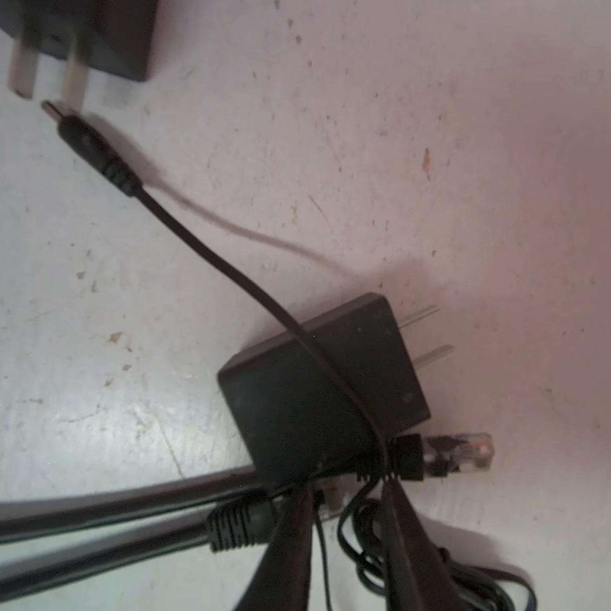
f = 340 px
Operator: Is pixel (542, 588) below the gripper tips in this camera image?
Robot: yes
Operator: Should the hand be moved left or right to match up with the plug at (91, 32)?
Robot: left
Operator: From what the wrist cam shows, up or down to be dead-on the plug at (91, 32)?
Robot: up
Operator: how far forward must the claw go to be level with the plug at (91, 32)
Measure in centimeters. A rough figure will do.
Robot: 4 centimeters
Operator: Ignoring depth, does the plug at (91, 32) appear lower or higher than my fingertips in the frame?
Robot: higher
